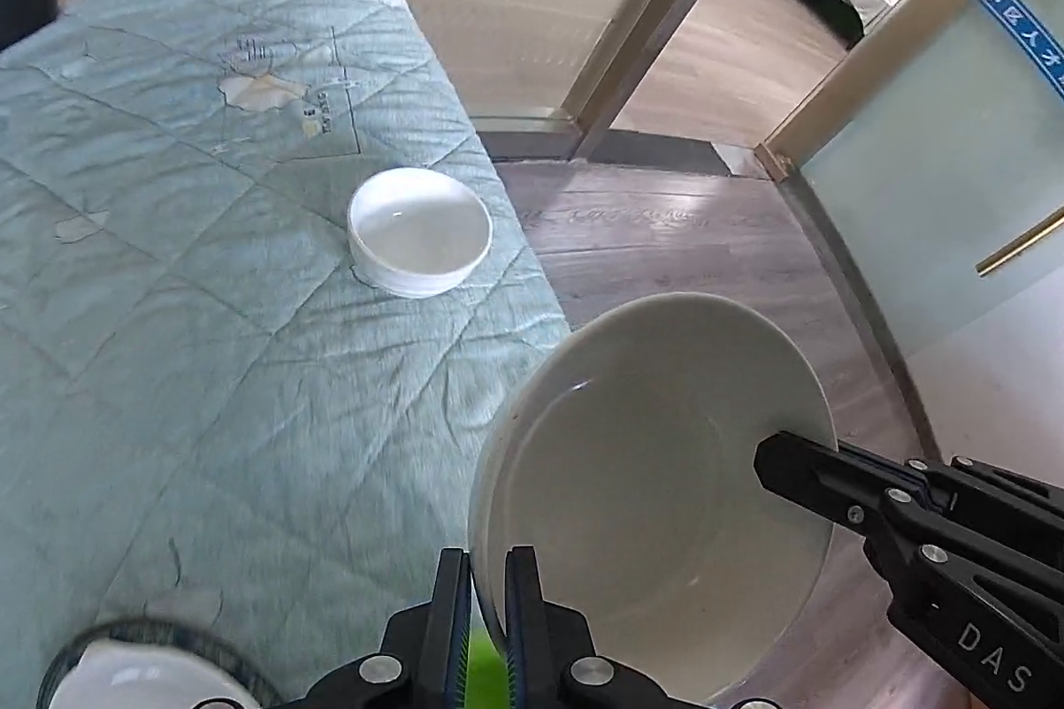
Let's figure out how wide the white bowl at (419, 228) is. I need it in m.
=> around 0.106 m
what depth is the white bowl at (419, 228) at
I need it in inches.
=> around 15.4 in
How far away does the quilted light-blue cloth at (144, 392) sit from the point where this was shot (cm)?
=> around 30.1 cm
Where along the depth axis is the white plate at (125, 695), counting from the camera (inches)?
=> around 8.7 in
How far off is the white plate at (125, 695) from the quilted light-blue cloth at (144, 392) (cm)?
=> around 19.0 cm
